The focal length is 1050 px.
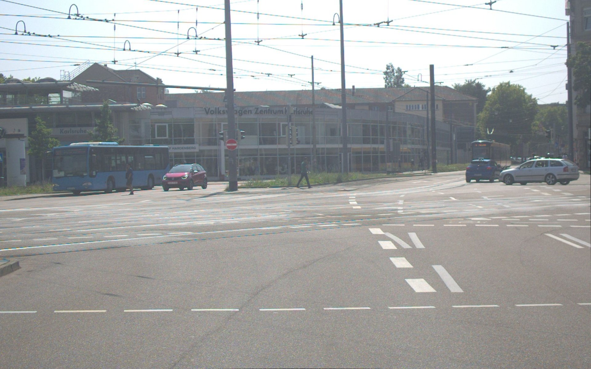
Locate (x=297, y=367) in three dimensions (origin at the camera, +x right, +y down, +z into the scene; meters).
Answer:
(0.03, 1.40, 7.97)

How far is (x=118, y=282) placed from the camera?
13.8 meters

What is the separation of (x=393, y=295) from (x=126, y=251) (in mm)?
6650

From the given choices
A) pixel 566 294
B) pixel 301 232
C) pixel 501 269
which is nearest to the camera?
pixel 566 294

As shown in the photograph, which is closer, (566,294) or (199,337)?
(199,337)

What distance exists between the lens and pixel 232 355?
856 cm

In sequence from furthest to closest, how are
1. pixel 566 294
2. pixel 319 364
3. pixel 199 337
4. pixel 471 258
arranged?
pixel 471 258
pixel 566 294
pixel 199 337
pixel 319 364

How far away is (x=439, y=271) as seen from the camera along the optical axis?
14.9 meters

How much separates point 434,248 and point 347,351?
32.7ft

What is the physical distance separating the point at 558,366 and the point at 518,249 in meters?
10.5

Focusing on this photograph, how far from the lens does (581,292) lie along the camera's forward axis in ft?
41.7

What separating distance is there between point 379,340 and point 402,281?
4.88 m

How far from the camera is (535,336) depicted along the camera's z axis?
947 cm

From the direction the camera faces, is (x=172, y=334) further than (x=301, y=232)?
No

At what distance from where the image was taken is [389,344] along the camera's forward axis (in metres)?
9.16

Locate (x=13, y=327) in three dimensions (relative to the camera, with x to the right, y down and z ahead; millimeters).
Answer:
(-2671, 1390, 10041)

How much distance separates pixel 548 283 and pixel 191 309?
16.4ft

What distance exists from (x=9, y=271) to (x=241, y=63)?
42.0 meters

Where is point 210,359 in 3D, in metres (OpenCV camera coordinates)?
(-0.65, 1.39, 8.26)

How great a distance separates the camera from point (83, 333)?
9.62 m

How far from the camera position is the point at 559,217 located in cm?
2620

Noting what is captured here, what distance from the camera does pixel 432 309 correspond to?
449 inches

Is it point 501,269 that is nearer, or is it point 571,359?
point 571,359
